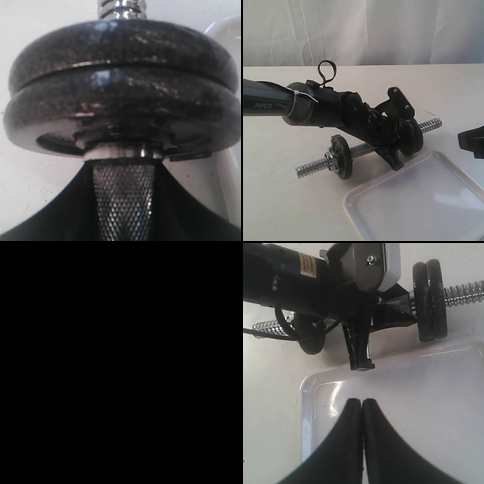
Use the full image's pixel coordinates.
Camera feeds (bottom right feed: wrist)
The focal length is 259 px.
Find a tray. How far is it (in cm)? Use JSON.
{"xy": [451, 411], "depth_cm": 30.3}
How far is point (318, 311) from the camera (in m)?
0.271
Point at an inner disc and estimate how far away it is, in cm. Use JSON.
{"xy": [420, 300], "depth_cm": 27.6}
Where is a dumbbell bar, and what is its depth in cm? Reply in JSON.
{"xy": [481, 289], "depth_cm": 28.8}
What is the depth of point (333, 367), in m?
0.386
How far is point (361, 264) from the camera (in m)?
0.227
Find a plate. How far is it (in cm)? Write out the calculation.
Pixel: (438, 298)
Opposite edges: (432, 259), (441, 338)
Span in the image = √((441 - 432)² + (338 - 259)²) = 80 px
Real span ≈ 8.6 cm
Depth = focal length × real span / span in the image = 259 × 8.6 / 80 = 27.8 cm
